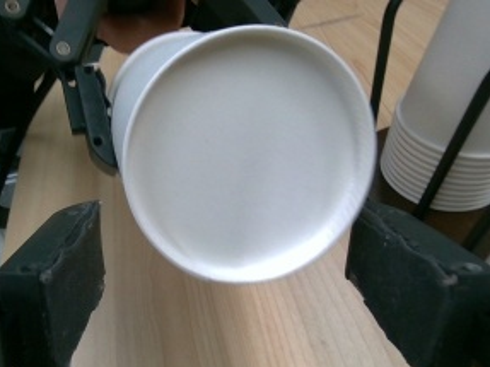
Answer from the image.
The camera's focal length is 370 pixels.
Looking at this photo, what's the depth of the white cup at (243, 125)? 4.0 inches
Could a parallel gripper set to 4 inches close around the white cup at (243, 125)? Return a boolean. true
